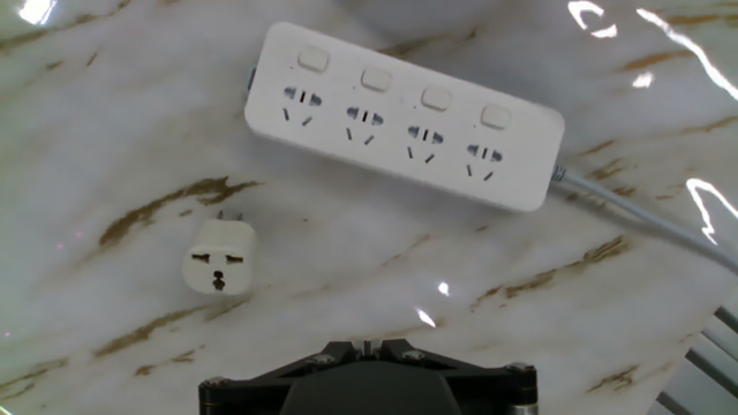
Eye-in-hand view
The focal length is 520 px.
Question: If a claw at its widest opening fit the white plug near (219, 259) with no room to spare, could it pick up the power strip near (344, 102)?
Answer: no

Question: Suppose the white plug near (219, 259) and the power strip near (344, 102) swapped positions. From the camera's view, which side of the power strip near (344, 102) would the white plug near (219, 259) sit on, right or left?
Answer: right

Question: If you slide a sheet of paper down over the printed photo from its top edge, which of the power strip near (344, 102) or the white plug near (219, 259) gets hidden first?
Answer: the power strip

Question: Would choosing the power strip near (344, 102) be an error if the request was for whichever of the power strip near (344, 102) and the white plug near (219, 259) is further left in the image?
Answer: yes

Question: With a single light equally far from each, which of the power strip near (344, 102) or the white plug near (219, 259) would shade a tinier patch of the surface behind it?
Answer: the white plug

